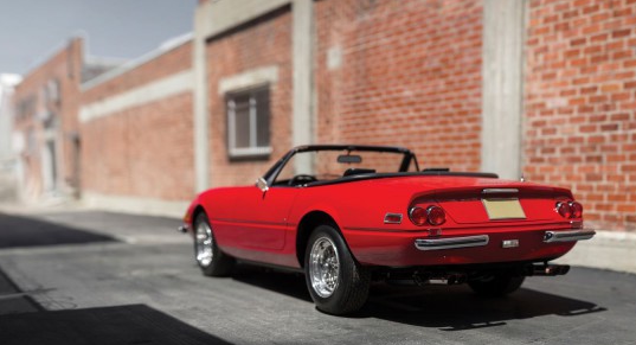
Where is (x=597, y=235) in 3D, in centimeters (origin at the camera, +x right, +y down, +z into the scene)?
(312, 70, 721)

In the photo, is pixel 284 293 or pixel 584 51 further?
pixel 584 51

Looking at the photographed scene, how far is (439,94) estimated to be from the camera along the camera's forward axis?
30.0ft

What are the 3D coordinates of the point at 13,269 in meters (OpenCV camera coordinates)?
(-3.55, 1.13, 7.66)

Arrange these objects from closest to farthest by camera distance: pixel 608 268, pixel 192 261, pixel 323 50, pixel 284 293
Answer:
pixel 284 293, pixel 608 268, pixel 192 261, pixel 323 50

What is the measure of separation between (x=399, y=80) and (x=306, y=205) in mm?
5115

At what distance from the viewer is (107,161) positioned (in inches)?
935

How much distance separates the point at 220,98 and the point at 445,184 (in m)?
11.4

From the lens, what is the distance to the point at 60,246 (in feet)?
33.6

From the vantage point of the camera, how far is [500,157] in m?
8.25

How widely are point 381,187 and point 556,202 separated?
1.37 metres

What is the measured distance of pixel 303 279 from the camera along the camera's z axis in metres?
6.80

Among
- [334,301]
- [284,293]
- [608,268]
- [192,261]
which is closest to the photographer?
[334,301]

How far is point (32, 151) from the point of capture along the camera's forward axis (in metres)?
36.2

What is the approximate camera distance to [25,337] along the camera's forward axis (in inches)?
173

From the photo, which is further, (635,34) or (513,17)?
(513,17)

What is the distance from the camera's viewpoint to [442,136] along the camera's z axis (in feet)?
29.9

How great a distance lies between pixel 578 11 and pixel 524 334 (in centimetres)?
449

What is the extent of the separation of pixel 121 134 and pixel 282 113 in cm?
1083

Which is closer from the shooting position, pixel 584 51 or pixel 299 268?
pixel 299 268

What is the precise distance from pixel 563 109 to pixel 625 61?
90 centimetres

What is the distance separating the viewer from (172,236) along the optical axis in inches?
462

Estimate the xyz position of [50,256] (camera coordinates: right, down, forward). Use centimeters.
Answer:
(-362, 114, 887)
